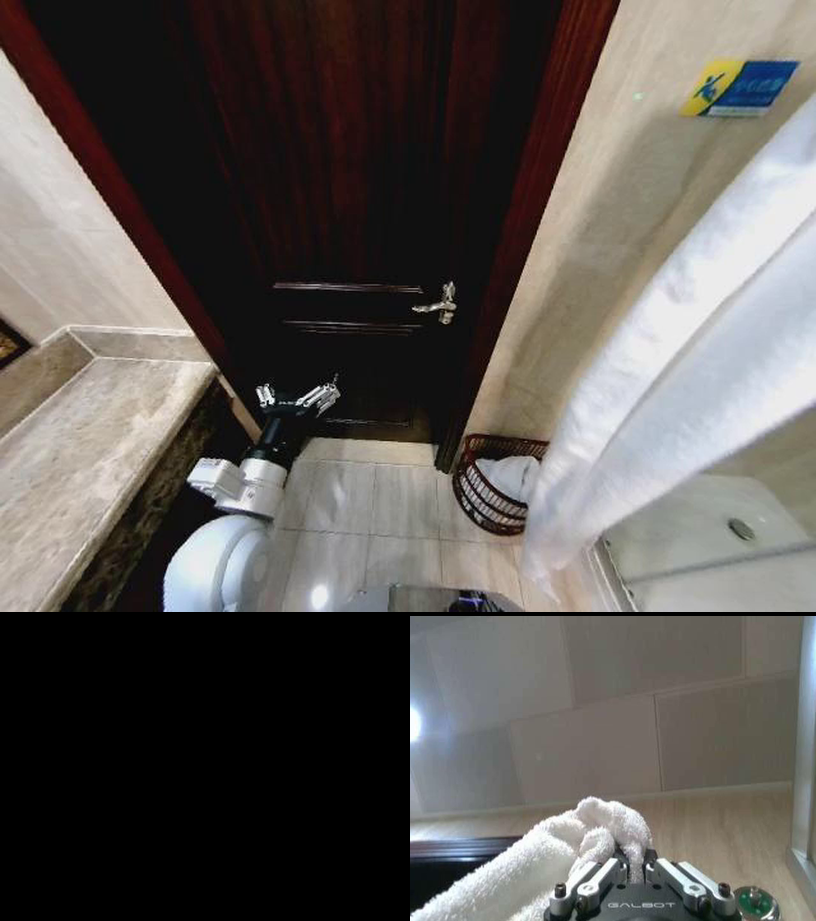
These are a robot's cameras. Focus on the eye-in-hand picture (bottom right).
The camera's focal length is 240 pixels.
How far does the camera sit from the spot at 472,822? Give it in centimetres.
approx. 108.6cm
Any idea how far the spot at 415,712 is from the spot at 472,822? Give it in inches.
approx. 17.4in
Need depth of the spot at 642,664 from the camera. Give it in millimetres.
approx. 801mm
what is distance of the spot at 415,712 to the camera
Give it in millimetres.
approx. 1103mm
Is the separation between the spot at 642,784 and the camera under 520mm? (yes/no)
no
